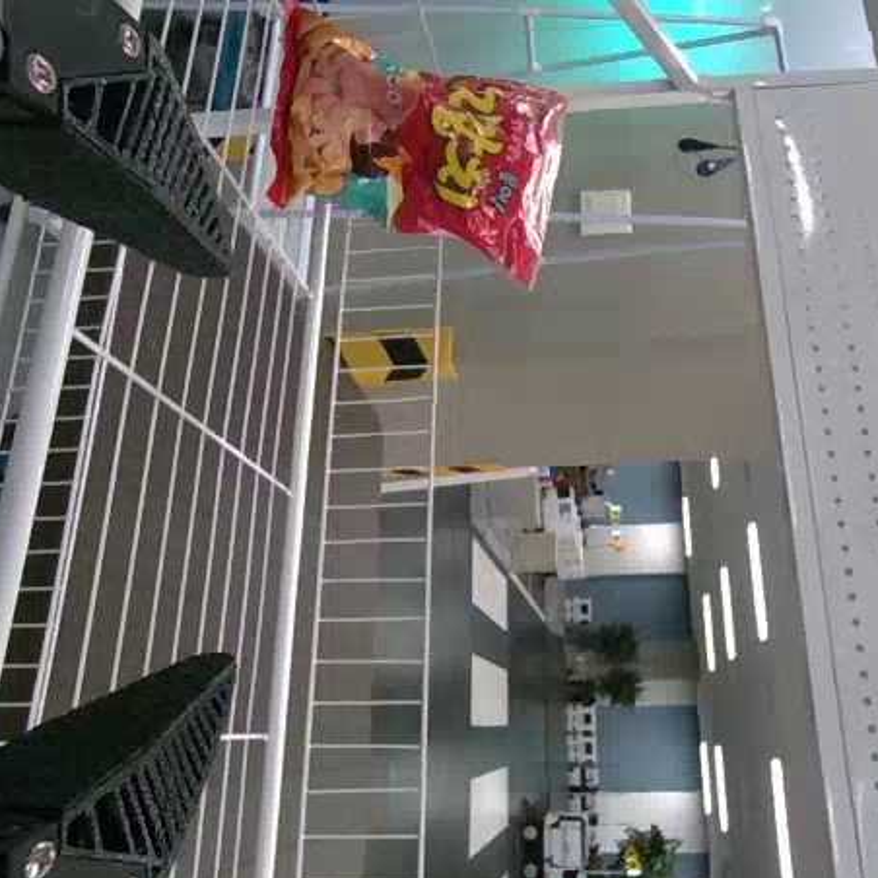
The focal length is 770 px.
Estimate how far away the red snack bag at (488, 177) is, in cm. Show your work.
True size ≈ 11.3 cm
Opposite edges: (403, 161), (552, 190)
Apparent size = √((552 - 403)² + (190 - 161)²) = 152 px
Distance = focal length · true size / apparent size = 770 · 11.3 / 152 = 57.2 cm
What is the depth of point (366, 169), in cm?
54.2
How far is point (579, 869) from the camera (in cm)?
838.1
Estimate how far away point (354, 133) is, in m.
0.54
